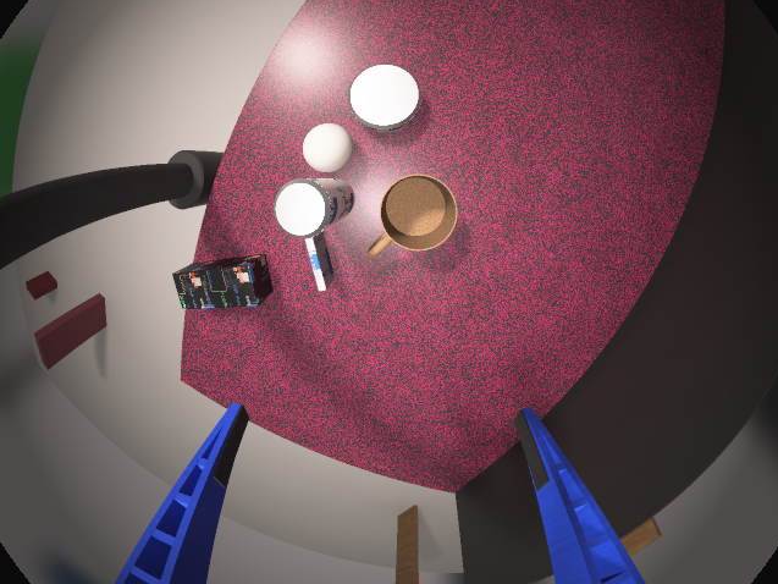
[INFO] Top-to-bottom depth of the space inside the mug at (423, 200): 6.9 cm
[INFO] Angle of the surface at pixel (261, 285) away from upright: 0°
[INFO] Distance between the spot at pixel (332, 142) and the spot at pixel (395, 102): 8.5 cm
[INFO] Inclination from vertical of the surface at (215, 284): 90°
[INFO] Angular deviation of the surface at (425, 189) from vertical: 89°
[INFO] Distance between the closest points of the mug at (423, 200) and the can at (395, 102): 5.9 cm
